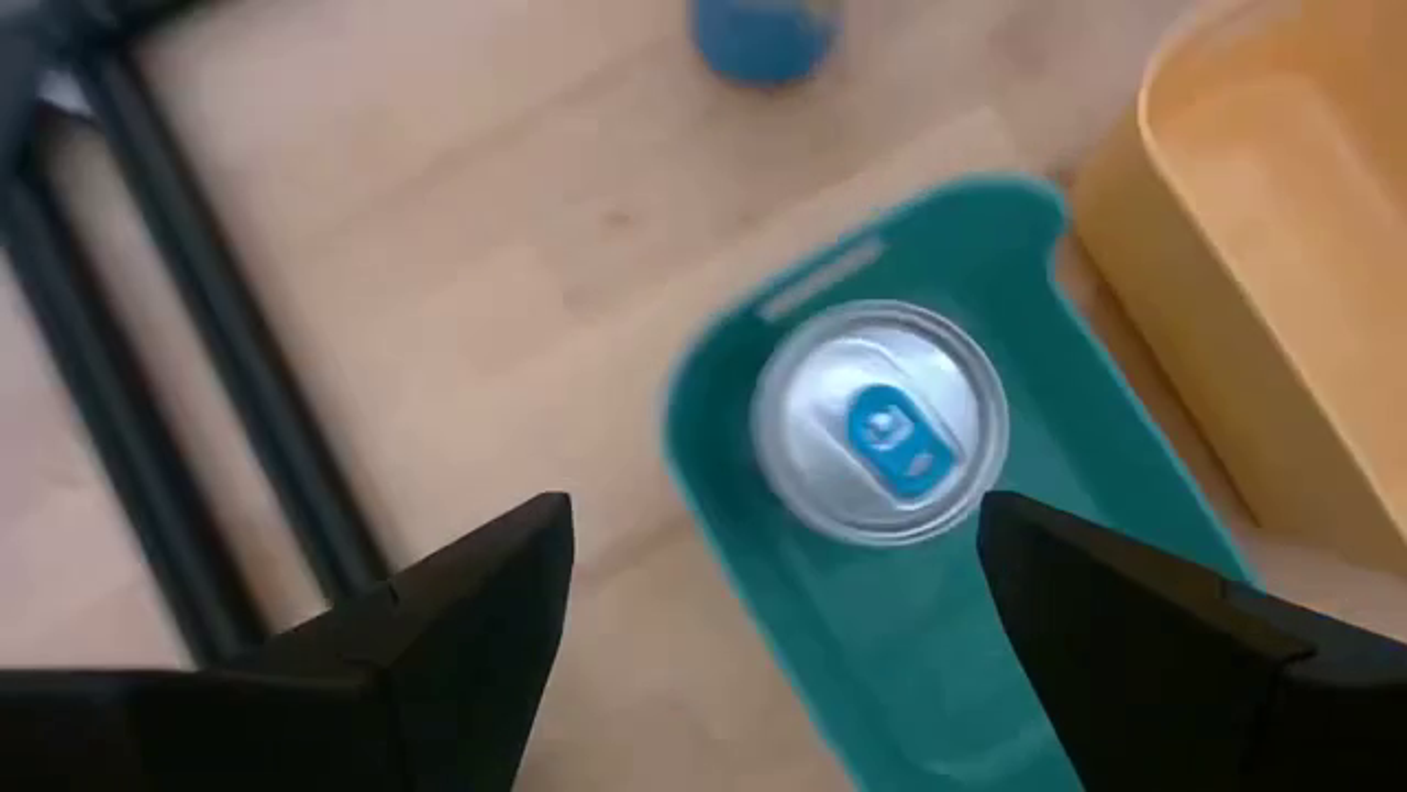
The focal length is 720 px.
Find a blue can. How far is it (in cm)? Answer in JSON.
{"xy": [763, 40], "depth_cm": 26.5}
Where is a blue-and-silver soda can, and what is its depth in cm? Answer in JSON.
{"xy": [882, 421], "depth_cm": 15.0}
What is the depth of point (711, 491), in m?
0.241
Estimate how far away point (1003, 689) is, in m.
0.273
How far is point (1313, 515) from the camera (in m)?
0.235
